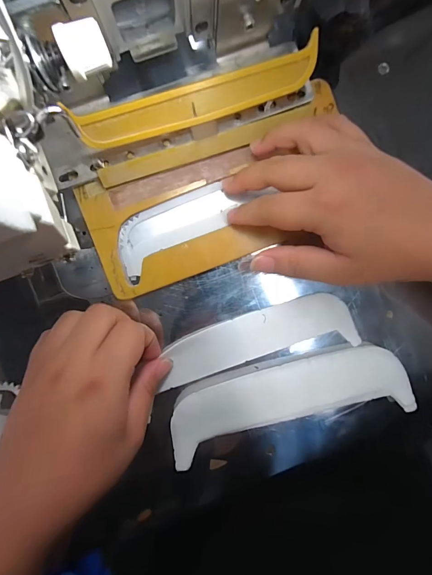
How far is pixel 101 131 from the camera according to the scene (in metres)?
0.23

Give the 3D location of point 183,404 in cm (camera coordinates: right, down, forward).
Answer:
(-2.5, 9.3, 27.4)

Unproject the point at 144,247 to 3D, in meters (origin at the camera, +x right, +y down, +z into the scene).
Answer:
(-0.059, -0.034, 0.277)

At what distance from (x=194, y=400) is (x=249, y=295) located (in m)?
0.10

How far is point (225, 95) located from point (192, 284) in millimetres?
149

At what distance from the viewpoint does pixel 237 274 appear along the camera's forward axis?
0.931 ft

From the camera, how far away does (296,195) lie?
0.22 m

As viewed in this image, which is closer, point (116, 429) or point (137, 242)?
point (116, 429)

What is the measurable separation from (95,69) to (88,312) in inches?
6.16

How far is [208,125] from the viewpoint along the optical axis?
0.25 m

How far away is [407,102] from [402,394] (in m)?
0.25

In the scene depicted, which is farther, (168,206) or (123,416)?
(168,206)

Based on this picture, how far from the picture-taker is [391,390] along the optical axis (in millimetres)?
281

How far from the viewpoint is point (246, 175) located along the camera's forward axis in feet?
0.81

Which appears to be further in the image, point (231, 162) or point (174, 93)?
point (231, 162)

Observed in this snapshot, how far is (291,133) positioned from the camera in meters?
0.23

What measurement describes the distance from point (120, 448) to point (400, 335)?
9.45 inches

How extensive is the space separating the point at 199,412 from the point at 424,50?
0.36m

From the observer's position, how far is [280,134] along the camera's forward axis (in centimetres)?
23.7

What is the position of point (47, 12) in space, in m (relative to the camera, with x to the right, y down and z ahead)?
(-0.089, -0.145, 0.173)

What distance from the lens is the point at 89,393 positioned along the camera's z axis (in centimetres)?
20.5
